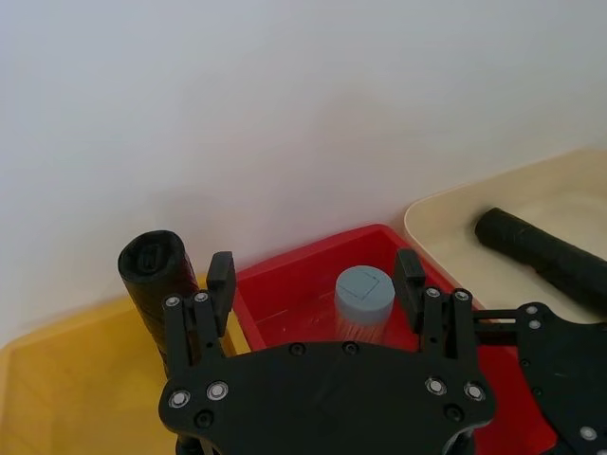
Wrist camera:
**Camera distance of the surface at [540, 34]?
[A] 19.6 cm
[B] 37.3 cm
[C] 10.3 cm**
[B]

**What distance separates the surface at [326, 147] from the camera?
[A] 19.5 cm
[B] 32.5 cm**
[B]

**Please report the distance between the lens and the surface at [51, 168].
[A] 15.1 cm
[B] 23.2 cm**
[B]

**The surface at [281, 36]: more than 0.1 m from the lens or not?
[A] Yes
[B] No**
[A]

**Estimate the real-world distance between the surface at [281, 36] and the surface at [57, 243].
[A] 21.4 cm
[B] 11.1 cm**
[A]

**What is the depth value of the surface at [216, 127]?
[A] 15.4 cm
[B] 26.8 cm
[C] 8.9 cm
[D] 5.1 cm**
[B]

